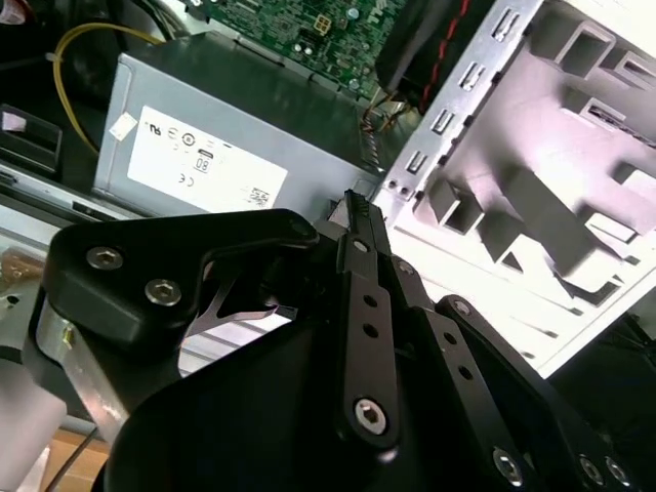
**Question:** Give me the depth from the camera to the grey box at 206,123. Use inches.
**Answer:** The depth is 8.0 in.

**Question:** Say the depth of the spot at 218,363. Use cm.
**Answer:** I'd say 7.2 cm.

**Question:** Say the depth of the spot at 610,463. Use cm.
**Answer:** Maybe 8.2 cm.

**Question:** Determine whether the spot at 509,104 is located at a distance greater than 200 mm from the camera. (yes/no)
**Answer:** yes

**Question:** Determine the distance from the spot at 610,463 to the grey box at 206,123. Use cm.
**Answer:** They're about 19.9 cm apart.

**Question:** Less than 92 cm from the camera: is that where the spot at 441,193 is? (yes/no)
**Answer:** yes

